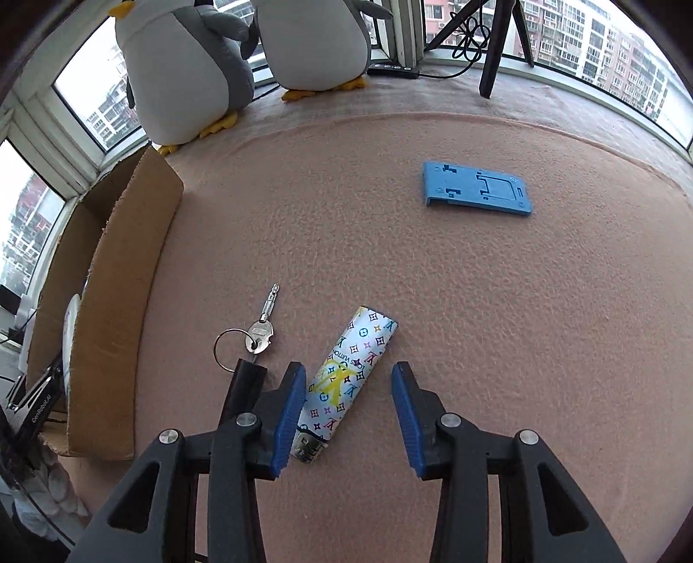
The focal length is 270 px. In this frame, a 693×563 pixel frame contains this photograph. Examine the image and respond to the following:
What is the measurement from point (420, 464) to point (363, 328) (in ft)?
0.23

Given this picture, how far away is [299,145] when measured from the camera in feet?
0.68

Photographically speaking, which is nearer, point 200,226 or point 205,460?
point 205,460

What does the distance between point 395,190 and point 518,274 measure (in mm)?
96

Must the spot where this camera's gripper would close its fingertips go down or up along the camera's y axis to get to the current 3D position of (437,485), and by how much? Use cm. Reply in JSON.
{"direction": "down", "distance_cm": 5.2}

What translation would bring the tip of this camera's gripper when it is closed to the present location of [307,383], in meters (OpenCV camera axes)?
(-0.021, 0.005, 0.001)

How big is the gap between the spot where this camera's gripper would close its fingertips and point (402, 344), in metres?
0.03

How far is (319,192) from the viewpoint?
0.586 feet

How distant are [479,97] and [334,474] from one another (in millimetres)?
370

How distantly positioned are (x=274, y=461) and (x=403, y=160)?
200 millimetres

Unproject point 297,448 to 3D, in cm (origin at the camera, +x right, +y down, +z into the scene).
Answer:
(-2.3, 6.8, 10.9)

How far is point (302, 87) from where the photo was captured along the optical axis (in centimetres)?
24.0

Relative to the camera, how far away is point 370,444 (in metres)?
0.12

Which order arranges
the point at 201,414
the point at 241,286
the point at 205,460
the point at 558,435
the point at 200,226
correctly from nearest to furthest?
1. the point at 205,460
2. the point at 558,435
3. the point at 201,414
4. the point at 241,286
5. the point at 200,226

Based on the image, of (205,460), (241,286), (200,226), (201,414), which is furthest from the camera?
(200,226)

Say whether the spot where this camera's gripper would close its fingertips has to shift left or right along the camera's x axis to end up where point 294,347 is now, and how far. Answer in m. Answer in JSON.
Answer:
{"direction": "left", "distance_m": 0.030}

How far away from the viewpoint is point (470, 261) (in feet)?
0.46

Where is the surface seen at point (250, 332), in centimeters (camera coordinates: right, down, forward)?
(-5.5, 1.8, 14.4)

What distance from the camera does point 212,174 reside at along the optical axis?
0.714 ft

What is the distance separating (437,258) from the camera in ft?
0.47

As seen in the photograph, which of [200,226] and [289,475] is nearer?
[289,475]

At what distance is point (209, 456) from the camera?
0.209 feet

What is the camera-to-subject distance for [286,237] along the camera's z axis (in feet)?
0.55

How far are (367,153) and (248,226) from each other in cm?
10.8

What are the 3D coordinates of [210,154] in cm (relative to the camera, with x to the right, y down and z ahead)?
(-15.3, -16.3, 23.7)

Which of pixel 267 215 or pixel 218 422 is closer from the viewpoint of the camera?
pixel 218 422

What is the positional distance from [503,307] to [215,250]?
0.19 m
